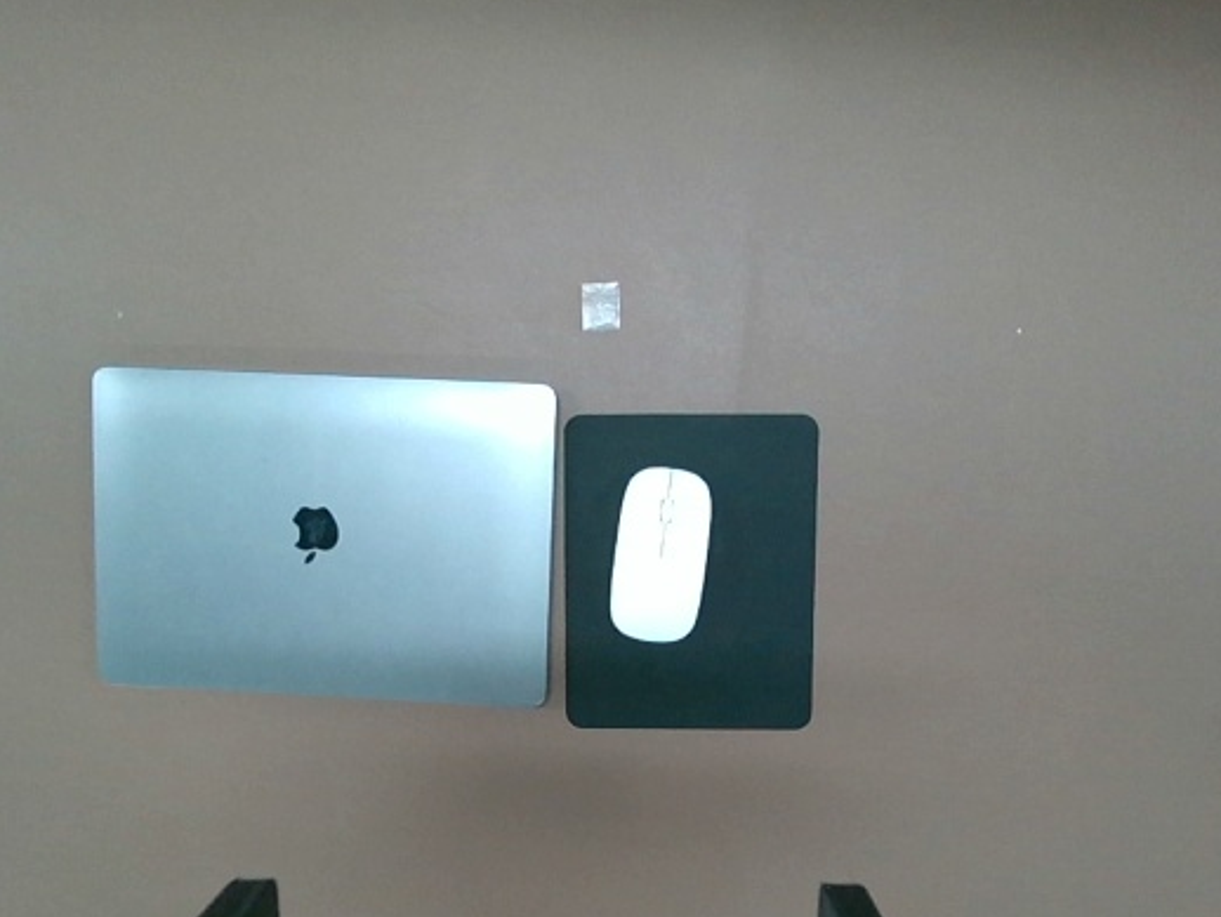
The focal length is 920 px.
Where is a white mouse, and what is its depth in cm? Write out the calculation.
Pixel: (665, 503)
Edges: (649, 642), (671, 469)
Apparent size = √((671 − 649)² + (642 − 469)²) = 174 px
Real size ≈ 11.5 cm
Distance from the camera = focal length × real size ÷ apparent size = 920 × 11.5 ÷ 174 = 60.8 cm
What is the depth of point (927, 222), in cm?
57.1
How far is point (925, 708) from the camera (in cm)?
60.5
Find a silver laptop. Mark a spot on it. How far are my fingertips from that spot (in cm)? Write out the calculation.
Where the fingertips would meet: at (551, 904), depth ≈ 16.4 cm
Silver laptop: at (309, 536), depth ≈ 59.6 cm
Ahead = object depth − fingertip depth = 59.6 − 16.4 = 43.2 cm
Right of the fingertips ≈ -18.4 cm
Down from the fingertips ≈ -7.7 cm
Straight-line distance = √(ahead² + right² + down²) = √(43.2² + (-18.4)² + (-7.7)²) = 47.6 cm
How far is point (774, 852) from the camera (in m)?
0.620
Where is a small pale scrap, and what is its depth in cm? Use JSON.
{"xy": [597, 295], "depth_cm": 58.3}
